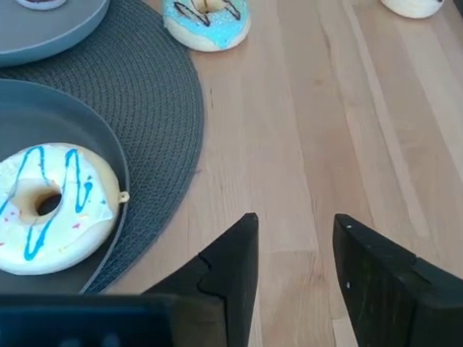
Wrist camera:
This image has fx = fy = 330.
How far past the fingertips, in the pointing direction, is the cream donut at pixel (32, 244), in meters? Round it.
Answer: 0.06 metres
How far apart are the fingertips and the grey plate at pixel (1, 116), in meters? Round it.
Answer: 0.26 metres
Where does the cream donut at pixel (32, 244) sit, left or right, with respect to the gripper?
Answer: Left
